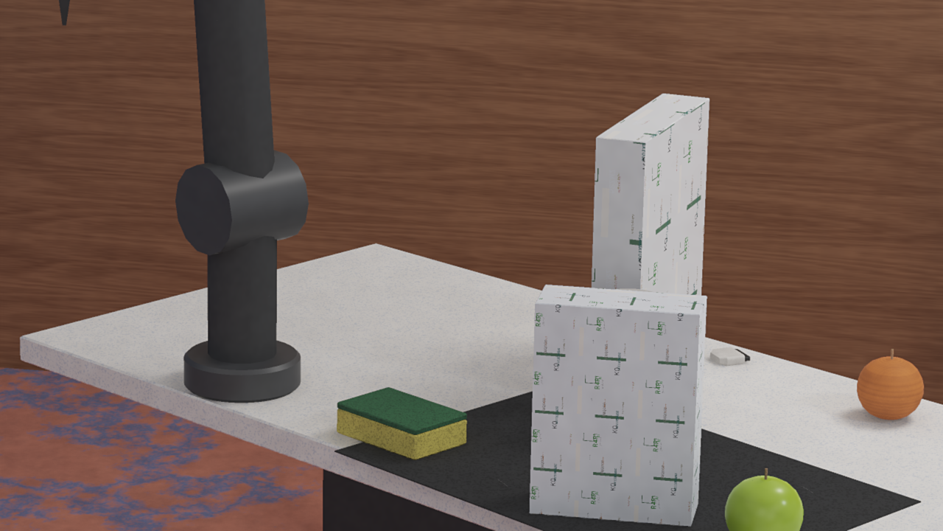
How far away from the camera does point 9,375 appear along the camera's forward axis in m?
5.889

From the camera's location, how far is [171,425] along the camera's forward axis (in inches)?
221.48

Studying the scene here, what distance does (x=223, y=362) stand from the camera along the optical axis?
121.93 inches

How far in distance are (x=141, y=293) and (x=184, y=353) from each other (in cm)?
262.7

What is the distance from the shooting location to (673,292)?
10.347 ft

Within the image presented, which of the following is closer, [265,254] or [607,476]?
[607,476]

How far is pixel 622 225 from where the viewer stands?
9.948ft

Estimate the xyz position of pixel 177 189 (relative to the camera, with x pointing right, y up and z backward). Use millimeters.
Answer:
(-297, 76, -3076)

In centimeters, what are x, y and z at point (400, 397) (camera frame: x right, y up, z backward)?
(-7.0, -13.1, -300.5)

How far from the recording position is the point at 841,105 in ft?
18.057

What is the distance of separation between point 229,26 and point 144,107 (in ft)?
9.035

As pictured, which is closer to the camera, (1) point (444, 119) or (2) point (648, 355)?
(2) point (648, 355)

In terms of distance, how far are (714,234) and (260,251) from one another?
8.621 feet

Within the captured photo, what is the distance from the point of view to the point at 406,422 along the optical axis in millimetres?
2933

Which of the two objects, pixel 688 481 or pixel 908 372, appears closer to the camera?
pixel 688 481

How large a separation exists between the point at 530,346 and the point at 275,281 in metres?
0.327

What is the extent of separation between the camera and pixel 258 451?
549.9 centimetres

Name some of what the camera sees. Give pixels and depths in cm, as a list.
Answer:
- sponge (401, 423): 293.1 cm
